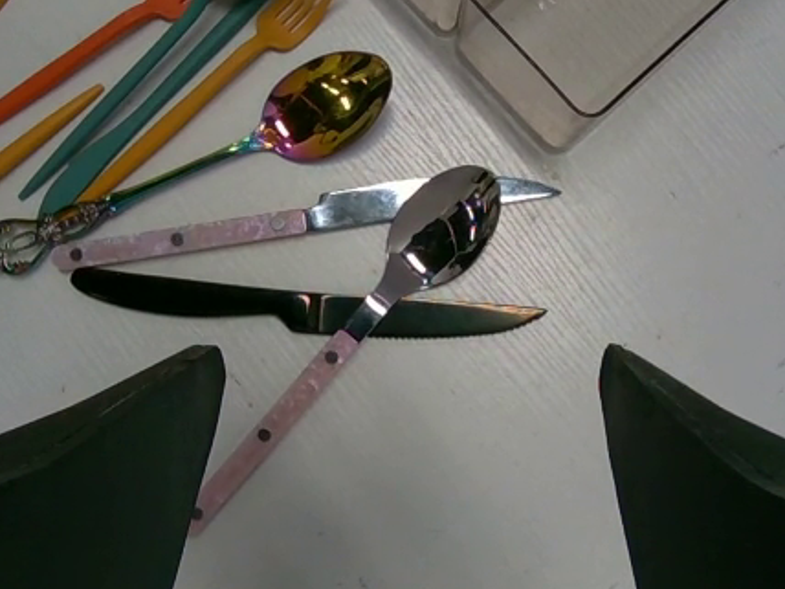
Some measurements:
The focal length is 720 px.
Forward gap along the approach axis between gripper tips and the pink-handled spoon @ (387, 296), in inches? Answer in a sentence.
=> The pink-handled spoon @ (387, 296) is 5 inches ahead.
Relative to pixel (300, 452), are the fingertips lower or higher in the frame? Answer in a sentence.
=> The fingertips are higher in the frame.
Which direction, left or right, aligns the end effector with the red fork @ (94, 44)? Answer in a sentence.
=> Pretty sure it's left.
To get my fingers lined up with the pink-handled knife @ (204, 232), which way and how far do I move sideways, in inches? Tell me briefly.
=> Estimate: 4 inches to the left.
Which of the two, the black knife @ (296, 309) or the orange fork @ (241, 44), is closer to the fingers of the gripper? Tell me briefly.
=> Should be the black knife.
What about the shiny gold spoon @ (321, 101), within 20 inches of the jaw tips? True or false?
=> True.
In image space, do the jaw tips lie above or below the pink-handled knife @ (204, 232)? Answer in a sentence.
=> The jaw tips appear below the pink-handled knife @ (204, 232) in the image.
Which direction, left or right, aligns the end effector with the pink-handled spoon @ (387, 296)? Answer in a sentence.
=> That's left.
